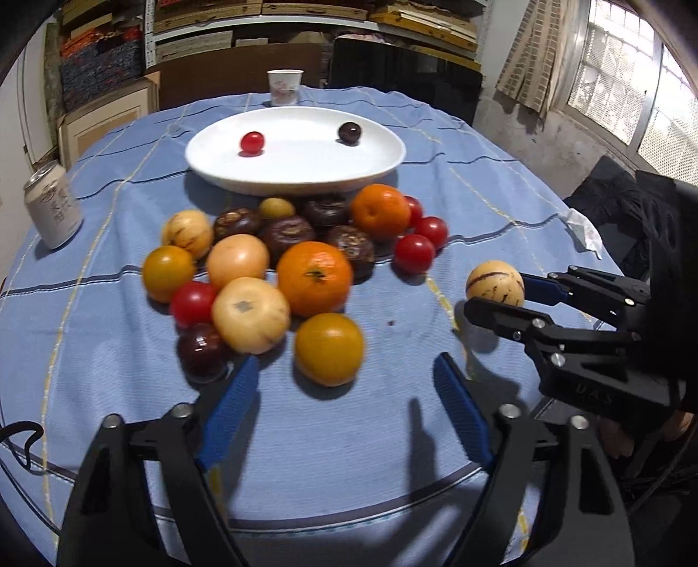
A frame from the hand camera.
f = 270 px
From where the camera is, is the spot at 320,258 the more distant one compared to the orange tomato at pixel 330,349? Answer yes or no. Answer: yes
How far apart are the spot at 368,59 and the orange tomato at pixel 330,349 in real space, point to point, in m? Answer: approx. 3.427 metres
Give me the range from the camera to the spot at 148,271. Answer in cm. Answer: approx. 13.6 centimetres
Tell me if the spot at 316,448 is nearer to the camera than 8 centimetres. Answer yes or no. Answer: no
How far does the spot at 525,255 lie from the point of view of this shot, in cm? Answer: approx. 23.9 centimetres
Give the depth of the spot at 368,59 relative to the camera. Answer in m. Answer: approx. 2.254 metres
